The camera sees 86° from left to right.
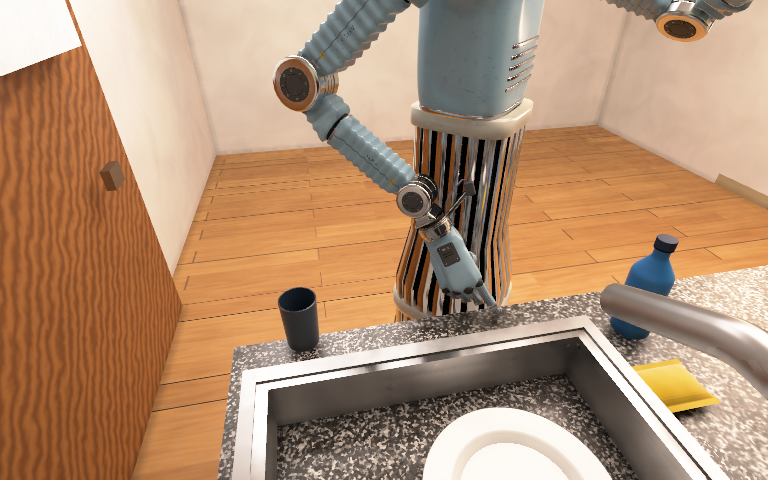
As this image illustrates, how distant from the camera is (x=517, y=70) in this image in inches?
29.94

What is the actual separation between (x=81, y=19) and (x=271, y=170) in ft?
6.560

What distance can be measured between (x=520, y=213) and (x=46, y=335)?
2715 millimetres

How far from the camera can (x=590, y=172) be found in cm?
358.1

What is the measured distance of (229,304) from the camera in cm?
221.1

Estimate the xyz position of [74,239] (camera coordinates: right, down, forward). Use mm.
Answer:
(-963, -2, 1285)

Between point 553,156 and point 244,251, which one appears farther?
point 553,156

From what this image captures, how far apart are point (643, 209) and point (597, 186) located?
42.1 cm

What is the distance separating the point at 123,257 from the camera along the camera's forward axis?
1.596 meters

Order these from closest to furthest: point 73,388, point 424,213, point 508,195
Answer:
point 424,213 → point 508,195 → point 73,388

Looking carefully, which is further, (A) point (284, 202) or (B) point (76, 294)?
(A) point (284, 202)

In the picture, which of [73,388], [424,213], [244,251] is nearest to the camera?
[424,213]

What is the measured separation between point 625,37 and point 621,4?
13.457 ft

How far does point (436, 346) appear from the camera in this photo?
25.75 inches

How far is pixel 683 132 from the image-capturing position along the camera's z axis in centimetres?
360.3

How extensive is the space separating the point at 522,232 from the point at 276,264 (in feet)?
5.322

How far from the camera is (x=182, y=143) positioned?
293.2 cm

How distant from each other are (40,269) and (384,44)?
335.9 centimetres

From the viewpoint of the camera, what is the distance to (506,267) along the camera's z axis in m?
1.048

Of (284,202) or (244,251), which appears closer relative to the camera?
(244,251)

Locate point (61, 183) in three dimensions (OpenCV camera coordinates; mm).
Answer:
(-978, -171, 1253)

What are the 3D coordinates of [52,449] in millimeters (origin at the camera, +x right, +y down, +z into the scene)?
(-863, 545, 1075)

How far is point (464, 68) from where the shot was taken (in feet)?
2.379
